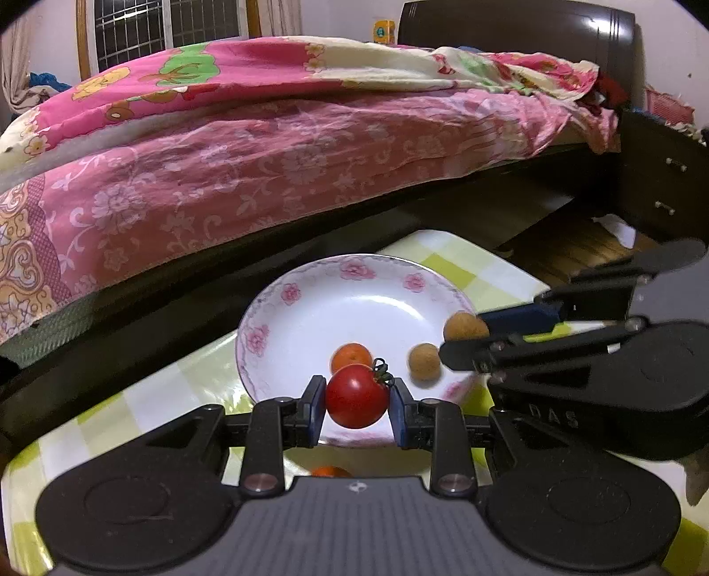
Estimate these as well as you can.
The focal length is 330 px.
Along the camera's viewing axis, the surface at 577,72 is 85 cm out.
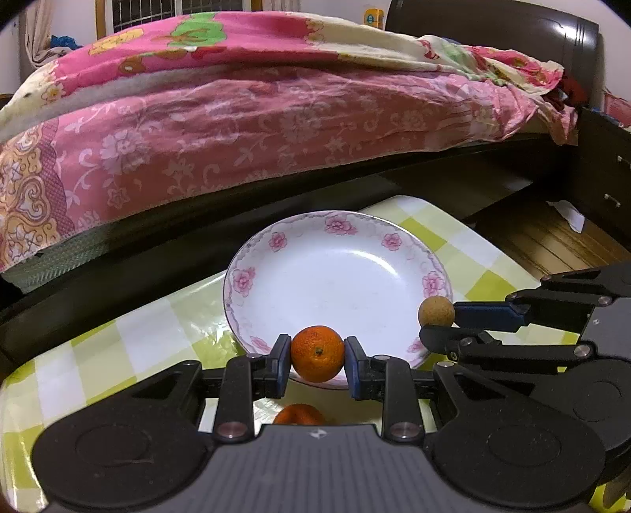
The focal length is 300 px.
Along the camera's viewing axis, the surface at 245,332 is 20 cm out.
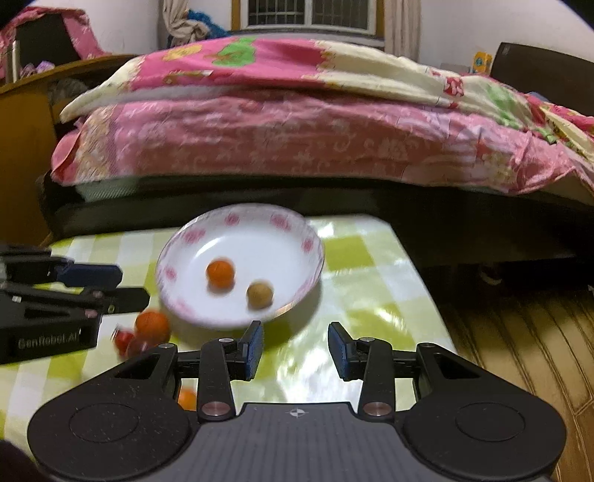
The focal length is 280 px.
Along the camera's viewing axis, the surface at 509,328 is 55 cm out.
